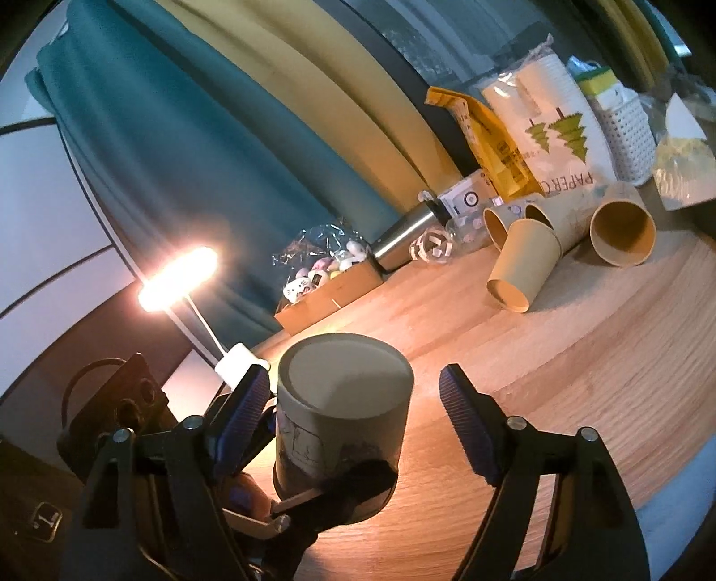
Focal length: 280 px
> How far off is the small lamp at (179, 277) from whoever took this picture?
About 40.8 cm from the camera.
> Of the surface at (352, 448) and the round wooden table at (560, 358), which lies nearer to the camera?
It looks like the surface at (352, 448) is nearer.
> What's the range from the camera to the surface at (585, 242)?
23.6 cm or so.
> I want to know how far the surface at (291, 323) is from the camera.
The surface at (291, 323) sits about 61.5 cm away.
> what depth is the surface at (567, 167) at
24.9 cm or so.
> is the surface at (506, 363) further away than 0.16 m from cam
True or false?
True.
